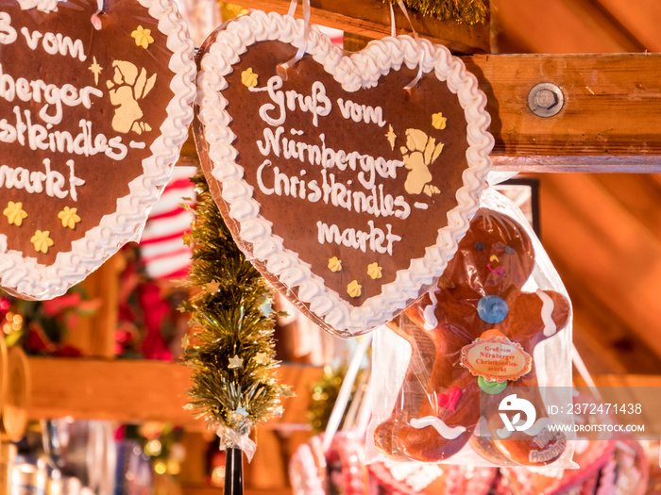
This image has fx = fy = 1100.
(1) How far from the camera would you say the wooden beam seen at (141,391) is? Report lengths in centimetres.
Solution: Approximately 192.5 cm
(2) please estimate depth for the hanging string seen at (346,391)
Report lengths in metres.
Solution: Approximately 1.378 m
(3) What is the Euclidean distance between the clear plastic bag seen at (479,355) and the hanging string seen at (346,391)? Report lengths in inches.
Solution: Approximately 13.2 in
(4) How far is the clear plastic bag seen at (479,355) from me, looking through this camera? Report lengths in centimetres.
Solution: Approximately 107.6 cm
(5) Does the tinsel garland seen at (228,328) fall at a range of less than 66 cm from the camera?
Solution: Nope
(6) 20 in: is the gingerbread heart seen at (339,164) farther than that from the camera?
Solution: Yep
